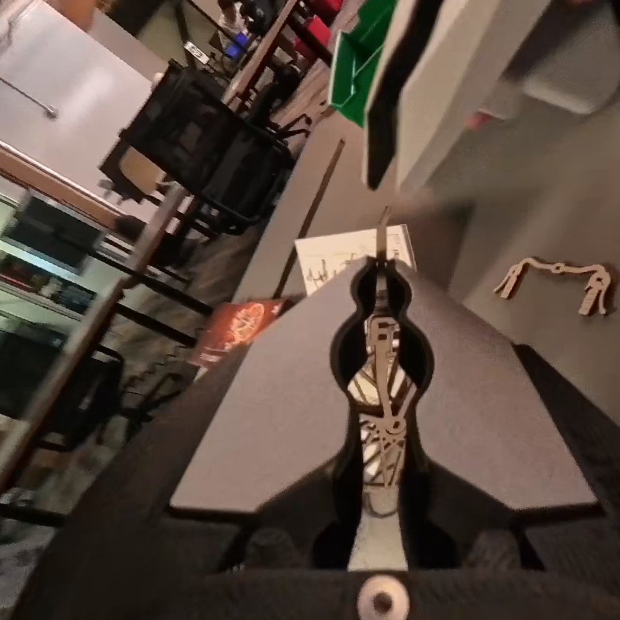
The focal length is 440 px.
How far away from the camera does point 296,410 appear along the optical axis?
0.082m

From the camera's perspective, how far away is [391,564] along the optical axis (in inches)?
9.27

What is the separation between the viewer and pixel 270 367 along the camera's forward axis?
9.3 centimetres

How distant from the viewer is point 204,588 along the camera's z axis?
0.181 feet

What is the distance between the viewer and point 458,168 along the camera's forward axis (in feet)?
1.193

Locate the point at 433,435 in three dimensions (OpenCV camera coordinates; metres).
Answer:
(0.022, 0.022, 0.073)

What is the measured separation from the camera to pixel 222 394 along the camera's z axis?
88 millimetres

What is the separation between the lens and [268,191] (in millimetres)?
2302

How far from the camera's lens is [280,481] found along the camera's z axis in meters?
0.070

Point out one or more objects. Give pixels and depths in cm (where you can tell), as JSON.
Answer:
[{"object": "thin wooden model assembly", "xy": [383, 407], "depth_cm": 16.2}, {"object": "green tray", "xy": [363, 51]}]

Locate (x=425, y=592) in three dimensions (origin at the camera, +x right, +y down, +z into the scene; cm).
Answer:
(1.4, 3.3, 5.0)

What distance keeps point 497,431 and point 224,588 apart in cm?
4.7
